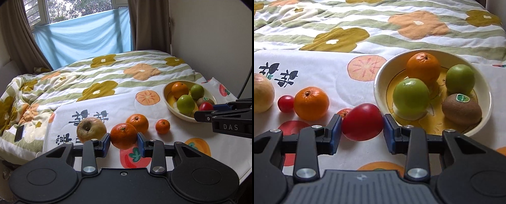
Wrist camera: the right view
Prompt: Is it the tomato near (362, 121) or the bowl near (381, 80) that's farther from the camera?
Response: That would be the bowl.

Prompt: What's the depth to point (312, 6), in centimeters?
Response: That's 100.3 cm.

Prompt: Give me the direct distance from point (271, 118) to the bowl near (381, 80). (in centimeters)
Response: My estimate is 20.6 cm.

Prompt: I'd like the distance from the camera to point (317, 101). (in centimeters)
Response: Close to 27.6 cm.

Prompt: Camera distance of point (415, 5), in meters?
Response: Point (415, 5) sits about 0.952 m away.

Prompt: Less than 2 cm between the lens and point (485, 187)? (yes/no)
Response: No.

